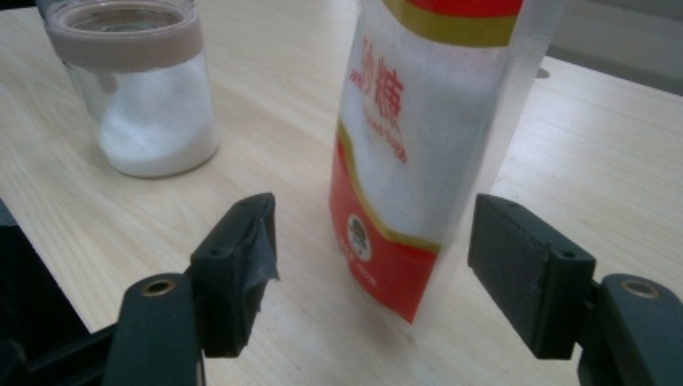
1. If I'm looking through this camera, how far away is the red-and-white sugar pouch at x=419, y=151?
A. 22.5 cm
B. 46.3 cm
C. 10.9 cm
C.
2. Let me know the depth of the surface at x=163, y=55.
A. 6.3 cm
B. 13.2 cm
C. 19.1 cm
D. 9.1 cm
C.
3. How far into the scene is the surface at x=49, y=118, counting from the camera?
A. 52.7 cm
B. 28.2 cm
B.
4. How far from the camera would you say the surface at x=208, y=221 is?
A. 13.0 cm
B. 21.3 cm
B.
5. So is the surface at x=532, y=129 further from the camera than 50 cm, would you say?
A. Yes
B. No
B.
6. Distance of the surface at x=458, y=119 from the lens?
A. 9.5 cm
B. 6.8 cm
A.
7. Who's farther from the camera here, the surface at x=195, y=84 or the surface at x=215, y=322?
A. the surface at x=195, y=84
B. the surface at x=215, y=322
A.
